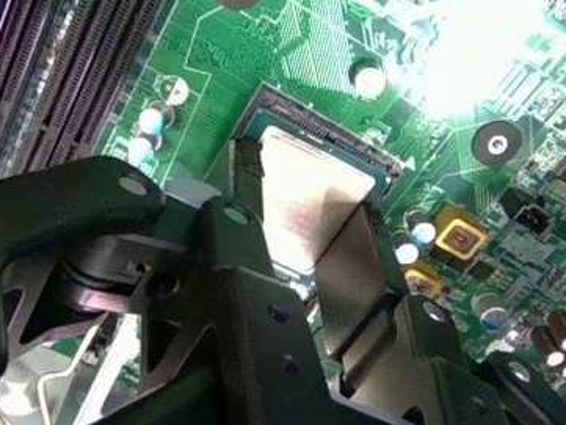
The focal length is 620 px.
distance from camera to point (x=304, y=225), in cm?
Approx. 16.2 centimeters
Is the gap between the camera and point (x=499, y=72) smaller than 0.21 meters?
Yes
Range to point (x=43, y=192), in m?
Approx. 0.094 meters
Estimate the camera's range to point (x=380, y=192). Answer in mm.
Approx. 164 millimeters
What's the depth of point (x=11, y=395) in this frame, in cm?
Approx. 17.6 centimeters
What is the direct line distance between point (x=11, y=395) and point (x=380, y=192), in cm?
Approx. 12.1 centimeters
